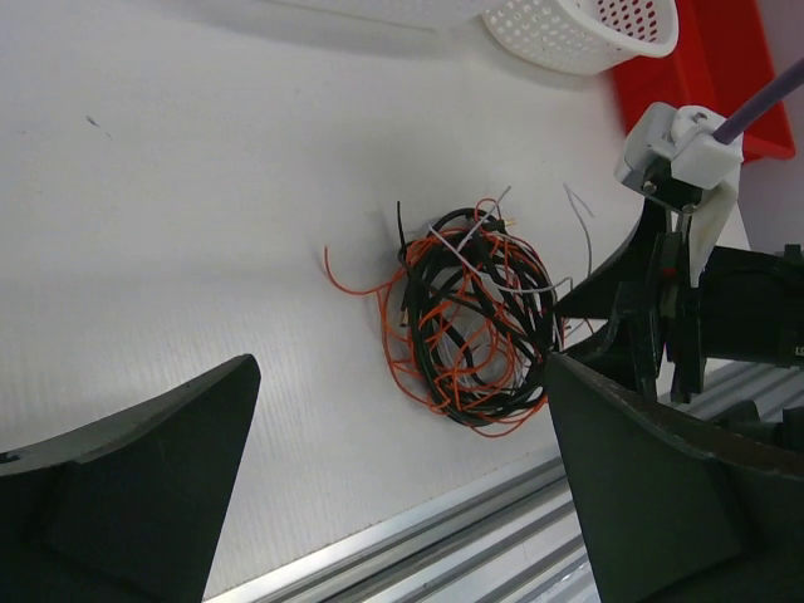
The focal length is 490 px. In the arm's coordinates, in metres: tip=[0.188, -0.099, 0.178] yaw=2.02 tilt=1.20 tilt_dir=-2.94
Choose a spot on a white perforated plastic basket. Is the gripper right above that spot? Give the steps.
White perforated plastic basket: pixel (573, 37)
Going straight down, the gripper lands at: (248, 396)
Gap right in the image ≈ 0.248 m
Gap up in the image ≈ 0.324 m
Image right, in the arm's axes = (cos(yaw), sin(yaw)) = (cos(2.02), sin(2.02)) = (-0.434, 0.901)
Image up, in the arm's axes = (-sin(yaw), cos(yaw)) = (-0.901, -0.434)
Move = gap right × image right + gap up × image up = 0.248 × (-0.434, 0.901) + 0.324 × (-0.901, -0.434) = (-0.400, 0.083) m
Target = tip + move = (0.188, -0.099) + (-0.400, 0.083) = (-0.212, -0.016) m
Length of the move = √((-0.400)² + 0.083²) = 0.409 m
Lined up (within 0.02 m)? 0.409 ≥ 0.02, so no
